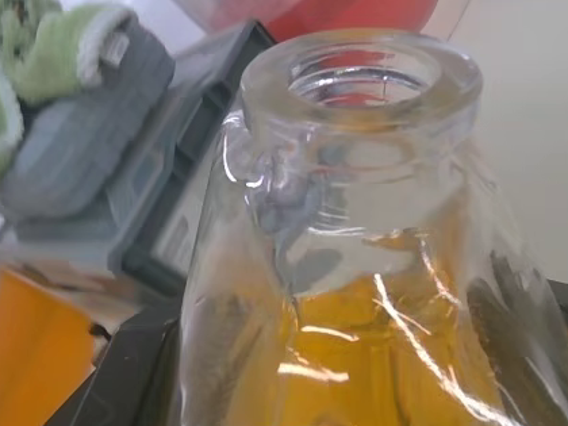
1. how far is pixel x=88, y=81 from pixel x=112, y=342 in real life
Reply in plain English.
Close to 24.5 cm.
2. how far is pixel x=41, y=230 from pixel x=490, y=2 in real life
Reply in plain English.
Close to 31.3 cm.
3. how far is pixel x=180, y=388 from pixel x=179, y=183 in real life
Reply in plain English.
Close to 22.1 cm.
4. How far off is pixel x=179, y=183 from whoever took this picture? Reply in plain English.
It's 27.8 cm away.
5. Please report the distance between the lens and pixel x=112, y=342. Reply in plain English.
6.9 cm from the camera.
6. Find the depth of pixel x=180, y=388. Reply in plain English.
Roughly 6.4 cm from the viewpoint.
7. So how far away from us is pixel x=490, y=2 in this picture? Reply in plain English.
Pixel x=490, y=2 sits about 33.4 cm away.
